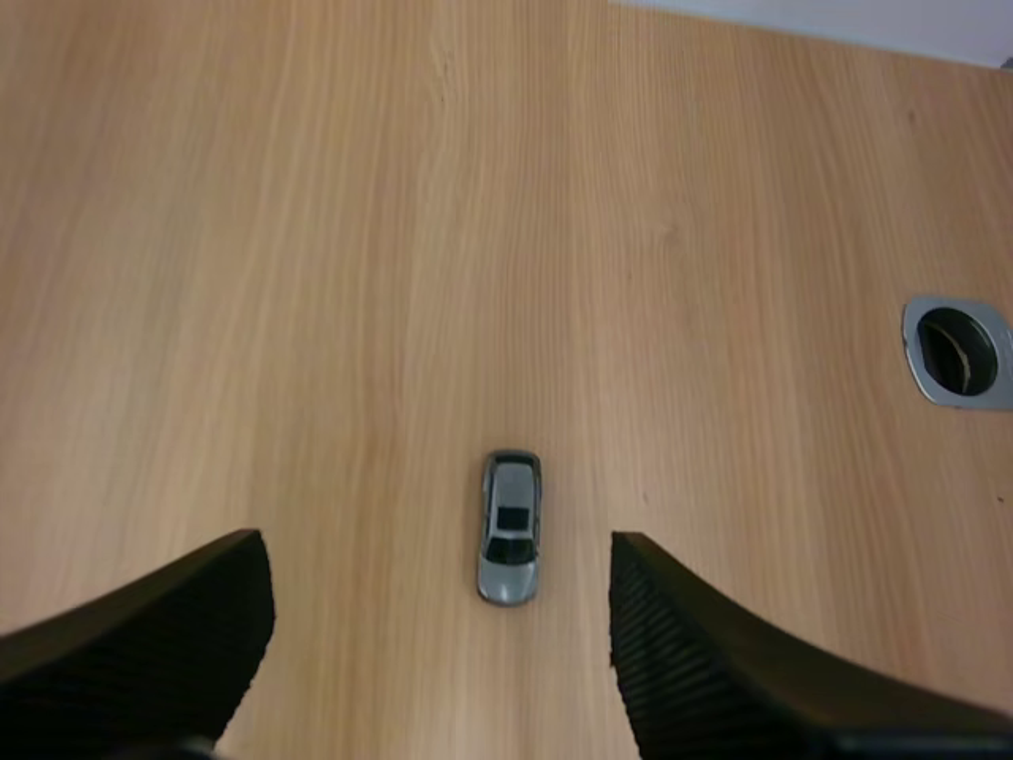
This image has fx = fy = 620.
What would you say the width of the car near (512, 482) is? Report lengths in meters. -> 0.024m
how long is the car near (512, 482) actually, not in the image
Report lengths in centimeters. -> 6.6cm
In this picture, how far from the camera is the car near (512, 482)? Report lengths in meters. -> 0.268m
